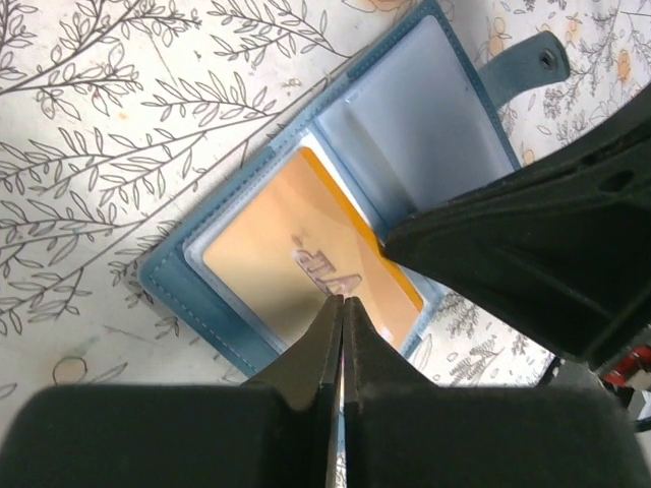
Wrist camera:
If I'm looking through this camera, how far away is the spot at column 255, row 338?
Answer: 5.8in
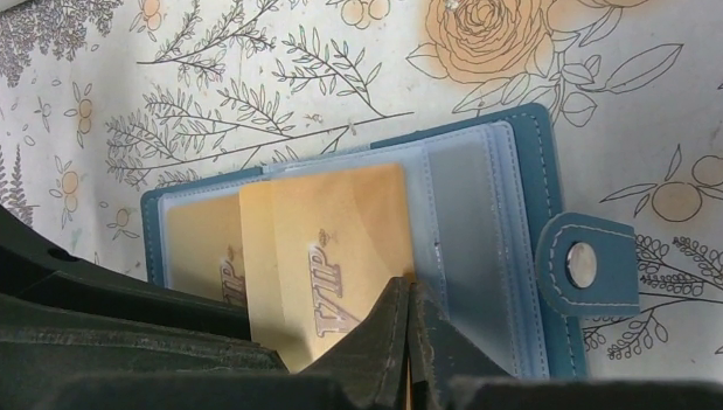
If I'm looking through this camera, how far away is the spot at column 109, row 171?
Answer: 9.6in
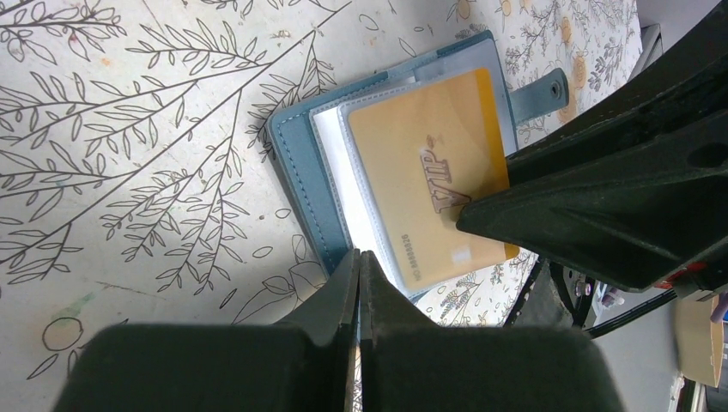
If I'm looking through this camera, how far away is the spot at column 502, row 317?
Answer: 9.3in
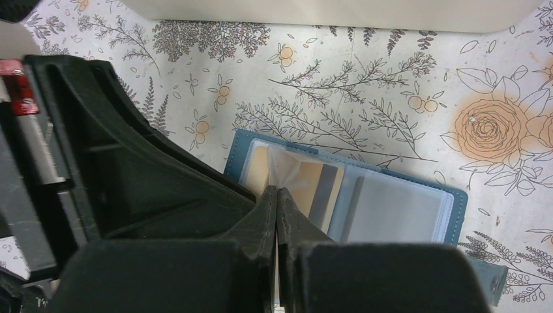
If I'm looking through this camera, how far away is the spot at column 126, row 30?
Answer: 11.0in
